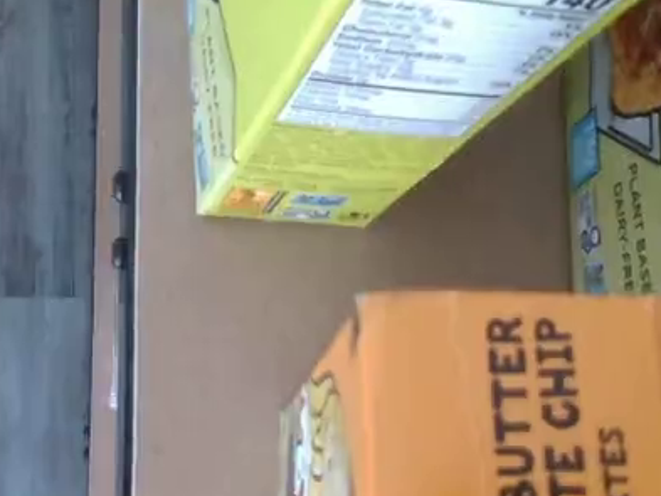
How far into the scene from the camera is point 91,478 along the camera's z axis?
87.9 centimetres

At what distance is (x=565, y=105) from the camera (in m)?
0.306

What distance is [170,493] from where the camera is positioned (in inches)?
10.05

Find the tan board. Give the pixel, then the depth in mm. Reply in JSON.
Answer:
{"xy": [234, 375], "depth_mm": 267}

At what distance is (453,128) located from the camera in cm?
21.7

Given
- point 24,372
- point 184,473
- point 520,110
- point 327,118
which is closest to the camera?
point 327,118

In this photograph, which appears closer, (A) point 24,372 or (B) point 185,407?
(B) point 185,407

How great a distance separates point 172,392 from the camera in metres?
0.262

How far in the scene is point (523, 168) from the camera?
0.303 m

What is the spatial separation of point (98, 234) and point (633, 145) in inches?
28.65

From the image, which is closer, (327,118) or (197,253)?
(327,118)

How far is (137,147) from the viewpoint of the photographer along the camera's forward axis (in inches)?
11.15

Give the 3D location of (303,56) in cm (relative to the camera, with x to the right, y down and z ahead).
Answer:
(-0.5, -3.4, 18.4)

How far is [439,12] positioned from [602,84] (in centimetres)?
13.1

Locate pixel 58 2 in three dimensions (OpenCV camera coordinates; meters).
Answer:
(-0.285, -0.256, 1.061)

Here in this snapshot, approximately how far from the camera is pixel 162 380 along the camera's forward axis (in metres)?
0.262

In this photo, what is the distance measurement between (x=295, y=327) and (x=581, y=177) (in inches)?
3.60

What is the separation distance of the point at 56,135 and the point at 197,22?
0.798 metres
